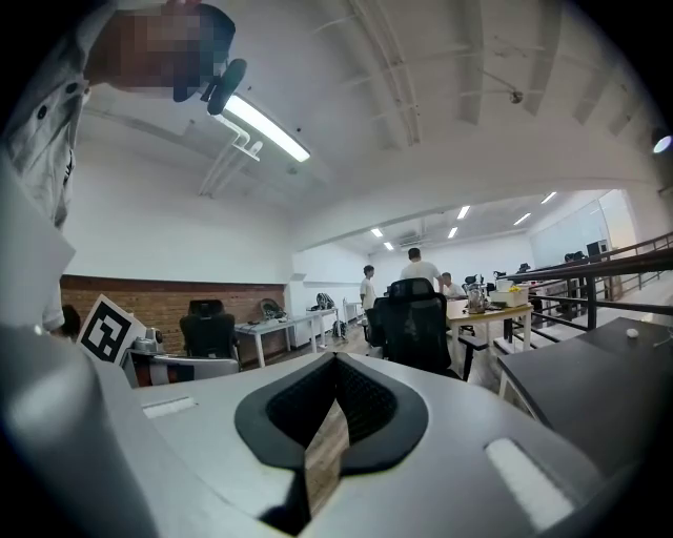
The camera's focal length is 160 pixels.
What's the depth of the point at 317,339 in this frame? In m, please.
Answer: Estimated at 3.701 metres.
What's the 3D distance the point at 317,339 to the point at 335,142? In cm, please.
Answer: roughly 408.5 centimetres
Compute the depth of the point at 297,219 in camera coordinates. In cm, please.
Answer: Close to 339.4 centimetres.
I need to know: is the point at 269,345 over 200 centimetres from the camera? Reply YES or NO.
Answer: YES
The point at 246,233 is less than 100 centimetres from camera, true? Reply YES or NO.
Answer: NO
